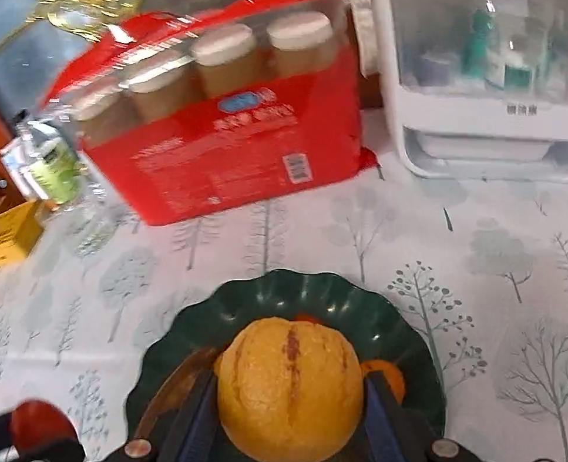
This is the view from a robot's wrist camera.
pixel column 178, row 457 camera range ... 2.7 in.
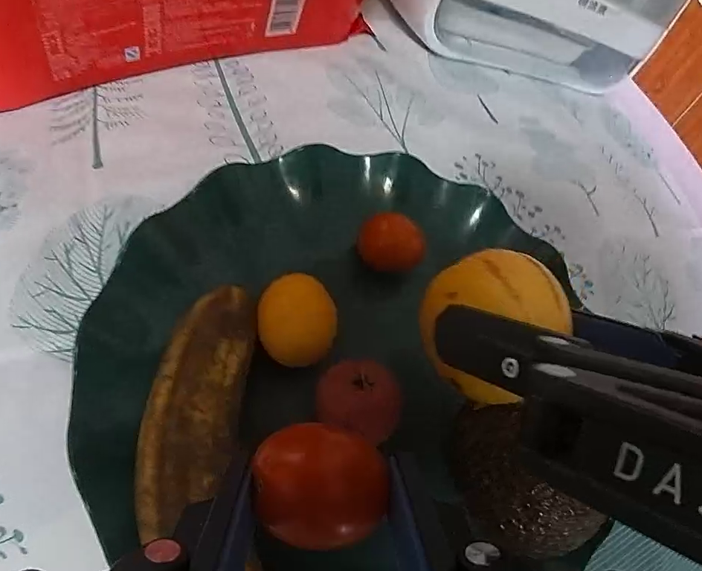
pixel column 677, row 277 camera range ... 11.8 in.
